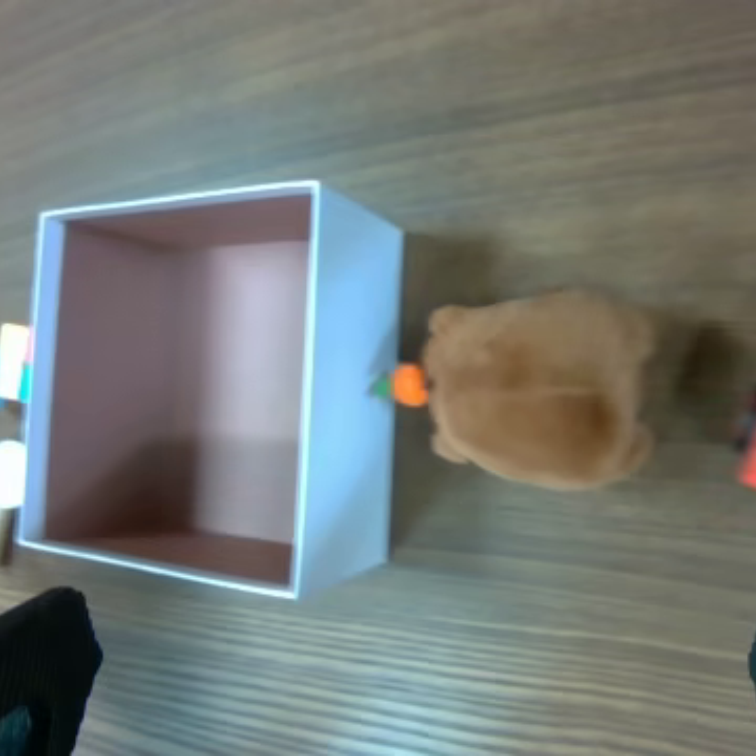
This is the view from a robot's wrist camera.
Q1. Where does the brown plush toy at column 534, row 360 sit laterally compared with the fingertips?
A: 43 millimetres left
B: 43 millimetres right
A1. B: 43 millimetres right

Q2. Checking: how far is the brown plush toy at column 534, row 360 from my camera right now?
A: 445 millimetres
B: 100 millimetres
C: 164 millimetres
D: 270 millimetres
A2. D: 270 millimetres

